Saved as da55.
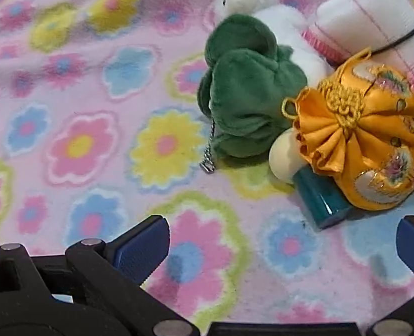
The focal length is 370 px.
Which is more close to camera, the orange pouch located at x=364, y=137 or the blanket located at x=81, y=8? the orange pouch
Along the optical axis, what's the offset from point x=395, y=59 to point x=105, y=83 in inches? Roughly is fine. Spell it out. four inches
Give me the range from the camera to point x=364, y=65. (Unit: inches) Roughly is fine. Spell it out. seven inches
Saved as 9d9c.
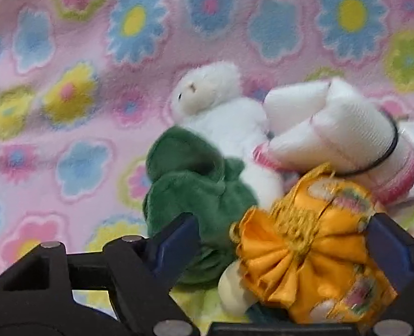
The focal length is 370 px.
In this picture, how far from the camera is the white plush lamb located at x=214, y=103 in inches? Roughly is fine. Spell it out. eleven inches
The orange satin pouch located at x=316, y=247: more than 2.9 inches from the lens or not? yes
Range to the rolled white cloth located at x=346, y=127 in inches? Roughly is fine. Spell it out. seven inches
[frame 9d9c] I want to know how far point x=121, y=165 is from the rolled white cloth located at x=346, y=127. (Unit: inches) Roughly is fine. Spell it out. seven inches
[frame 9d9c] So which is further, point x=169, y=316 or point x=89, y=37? point x=89, y=37
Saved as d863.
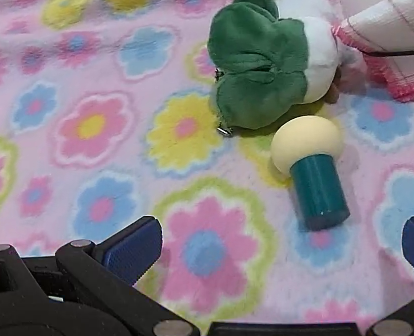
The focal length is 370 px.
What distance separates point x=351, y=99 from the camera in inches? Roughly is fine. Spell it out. nine inches
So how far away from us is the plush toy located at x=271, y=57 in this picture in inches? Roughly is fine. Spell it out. eight inches
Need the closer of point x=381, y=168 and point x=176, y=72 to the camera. point x=381, y=168
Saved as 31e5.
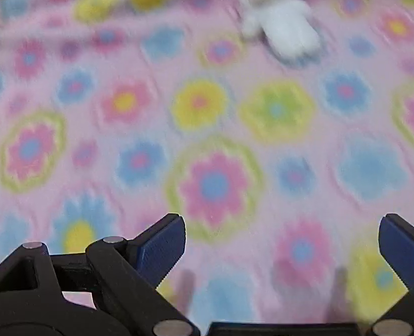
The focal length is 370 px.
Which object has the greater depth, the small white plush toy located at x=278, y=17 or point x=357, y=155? the small white plush toy located at x=278, y=17
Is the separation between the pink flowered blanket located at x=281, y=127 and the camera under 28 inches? yes
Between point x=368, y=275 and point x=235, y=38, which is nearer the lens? point x=368, y=275
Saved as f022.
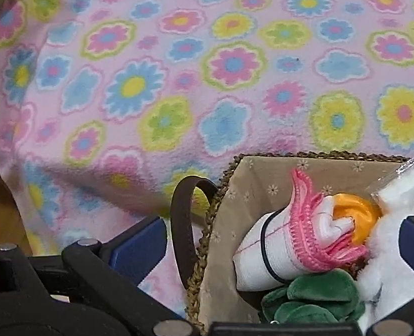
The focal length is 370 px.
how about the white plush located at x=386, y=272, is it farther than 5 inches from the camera yes
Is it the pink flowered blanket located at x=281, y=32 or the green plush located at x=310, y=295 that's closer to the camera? the green plush
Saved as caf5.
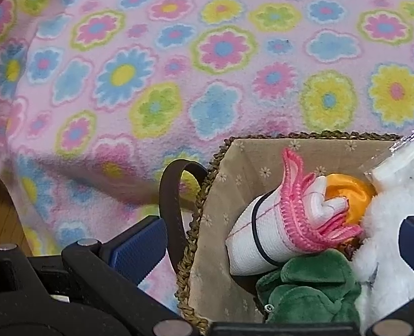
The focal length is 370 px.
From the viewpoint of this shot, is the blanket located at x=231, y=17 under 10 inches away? no
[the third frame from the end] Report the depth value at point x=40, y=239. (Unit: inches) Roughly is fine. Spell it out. ten inches
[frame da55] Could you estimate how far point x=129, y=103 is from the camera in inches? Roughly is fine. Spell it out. eleven inches
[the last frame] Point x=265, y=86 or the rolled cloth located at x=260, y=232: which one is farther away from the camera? point x=265, y=86
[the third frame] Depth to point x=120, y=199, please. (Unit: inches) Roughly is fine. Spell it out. eight inches
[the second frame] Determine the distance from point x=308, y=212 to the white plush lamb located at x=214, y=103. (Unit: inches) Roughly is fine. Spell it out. five inches
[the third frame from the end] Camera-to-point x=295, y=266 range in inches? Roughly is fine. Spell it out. nine inches
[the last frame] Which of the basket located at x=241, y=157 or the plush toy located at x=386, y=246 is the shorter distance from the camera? the plush toy
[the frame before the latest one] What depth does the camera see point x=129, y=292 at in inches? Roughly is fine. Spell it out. three inches
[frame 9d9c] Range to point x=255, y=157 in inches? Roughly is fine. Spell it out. eight inches
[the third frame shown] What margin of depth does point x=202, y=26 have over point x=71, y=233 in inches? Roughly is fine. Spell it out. four inches
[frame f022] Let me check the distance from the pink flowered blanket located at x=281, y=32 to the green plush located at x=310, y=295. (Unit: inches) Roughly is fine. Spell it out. thirteen inches
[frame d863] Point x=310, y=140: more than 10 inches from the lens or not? no
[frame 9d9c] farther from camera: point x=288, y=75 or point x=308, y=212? point x=288, y=75
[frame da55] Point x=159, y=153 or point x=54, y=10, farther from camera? point x=54, y=10
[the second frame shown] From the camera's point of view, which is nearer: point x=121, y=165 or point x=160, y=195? point x=160, y=195
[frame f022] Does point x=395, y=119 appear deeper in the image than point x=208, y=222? yes
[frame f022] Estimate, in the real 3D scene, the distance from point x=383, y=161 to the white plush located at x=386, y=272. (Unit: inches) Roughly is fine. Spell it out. four inches
